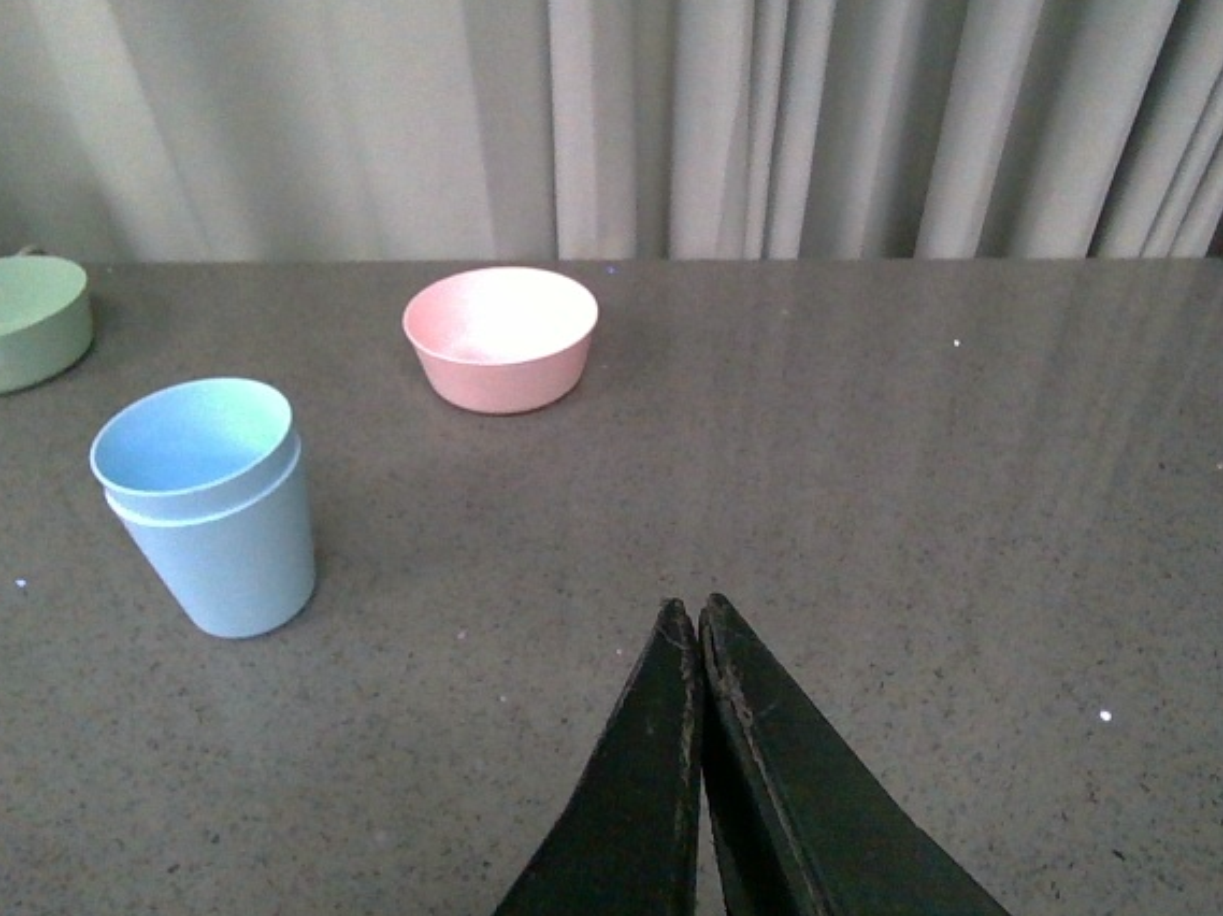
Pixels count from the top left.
How far do you reckon the green bowl seen at <37, 299> is from the cup seen at <196, 465>? No need to be exact. Say it as you would aloud.
thirty-two centimetres
What is the longest measurement of the cup? No need to be exact. Say it as you would aloud.
twelve centimetres
Pick the nearer of the green bowl and the cup.
the cup
